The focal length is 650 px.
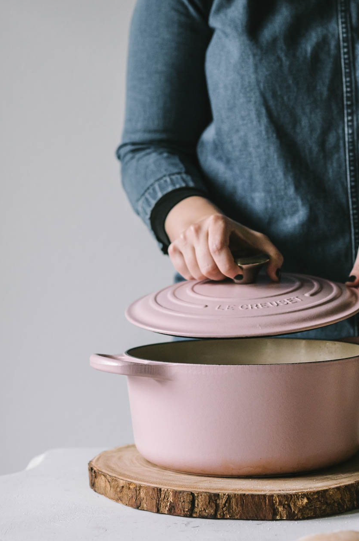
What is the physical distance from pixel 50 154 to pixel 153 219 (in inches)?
23.2

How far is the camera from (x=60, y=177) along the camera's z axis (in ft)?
5.05

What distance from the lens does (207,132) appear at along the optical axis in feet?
3.75

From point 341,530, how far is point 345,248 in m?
0.60

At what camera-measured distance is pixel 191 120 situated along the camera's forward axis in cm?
115

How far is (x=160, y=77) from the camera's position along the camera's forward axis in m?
1.11

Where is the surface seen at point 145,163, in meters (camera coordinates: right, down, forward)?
(-0.06, -0.18, 1.08)

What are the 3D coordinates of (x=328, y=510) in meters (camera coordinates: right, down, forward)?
(0.15, 0.24, 0.66)

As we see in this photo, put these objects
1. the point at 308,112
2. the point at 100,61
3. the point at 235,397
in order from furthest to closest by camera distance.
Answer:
the point at 100,61, the point at 308,112, the point at 235,397

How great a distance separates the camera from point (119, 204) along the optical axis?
1.54 m

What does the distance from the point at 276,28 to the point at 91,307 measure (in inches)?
30.5

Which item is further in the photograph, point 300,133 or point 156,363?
point 300,133

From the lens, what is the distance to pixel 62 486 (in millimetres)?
781

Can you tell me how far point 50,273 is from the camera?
1550mm

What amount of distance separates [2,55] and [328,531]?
1.31 meters

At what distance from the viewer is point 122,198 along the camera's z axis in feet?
5.05

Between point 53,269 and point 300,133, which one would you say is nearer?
point 300,133

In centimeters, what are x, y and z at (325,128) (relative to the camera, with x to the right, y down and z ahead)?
(24, -23, 106)

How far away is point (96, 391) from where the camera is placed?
1.56 m

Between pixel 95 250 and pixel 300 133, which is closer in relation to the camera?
pixel 300 133

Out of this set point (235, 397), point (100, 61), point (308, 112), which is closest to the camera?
point (235, 397)

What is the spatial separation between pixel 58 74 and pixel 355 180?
80 cm

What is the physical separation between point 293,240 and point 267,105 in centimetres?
22
